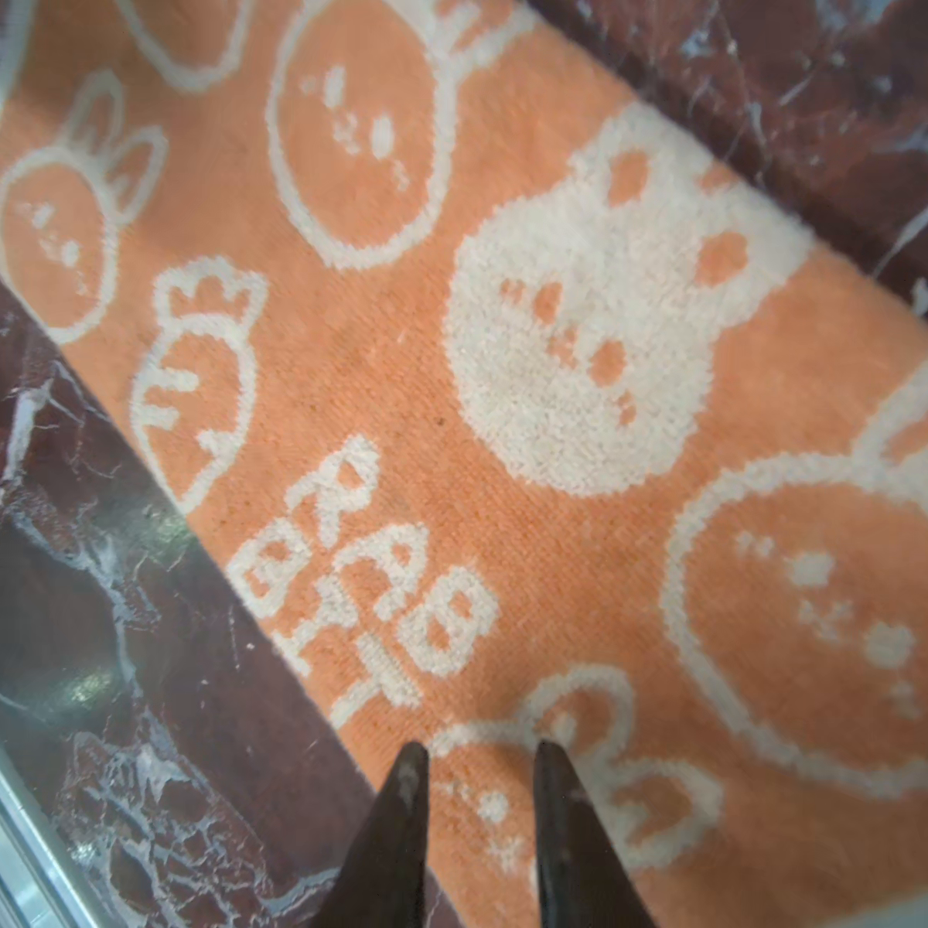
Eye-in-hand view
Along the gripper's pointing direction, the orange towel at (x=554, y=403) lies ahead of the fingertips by 2.8 cm.
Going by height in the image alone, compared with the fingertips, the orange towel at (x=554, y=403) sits higher.
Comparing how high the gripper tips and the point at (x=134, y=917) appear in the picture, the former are higher.
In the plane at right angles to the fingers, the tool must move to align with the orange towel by 1.6 cm to the right and 5.4 cm up.
